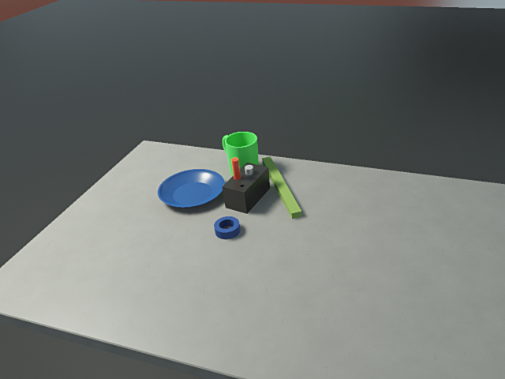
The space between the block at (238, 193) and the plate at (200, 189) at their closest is 0.9 in.
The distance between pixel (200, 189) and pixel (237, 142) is 6.0 in.
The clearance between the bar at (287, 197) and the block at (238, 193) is 0.5 in.
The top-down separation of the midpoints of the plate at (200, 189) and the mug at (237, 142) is 5.8 in.
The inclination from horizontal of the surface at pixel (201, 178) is 28 deg.
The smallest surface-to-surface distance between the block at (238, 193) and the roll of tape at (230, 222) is 1.6 in.
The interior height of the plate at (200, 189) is 0.7 in.
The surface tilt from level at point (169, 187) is 31 deg.
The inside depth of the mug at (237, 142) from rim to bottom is 3.5 in.
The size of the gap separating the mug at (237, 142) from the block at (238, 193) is 0.7 in.
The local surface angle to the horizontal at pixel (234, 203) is 90 deg.
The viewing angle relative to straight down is 55 deg.
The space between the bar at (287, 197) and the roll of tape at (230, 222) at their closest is 4.4 in.
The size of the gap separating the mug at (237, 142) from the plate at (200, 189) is 1.3 in.
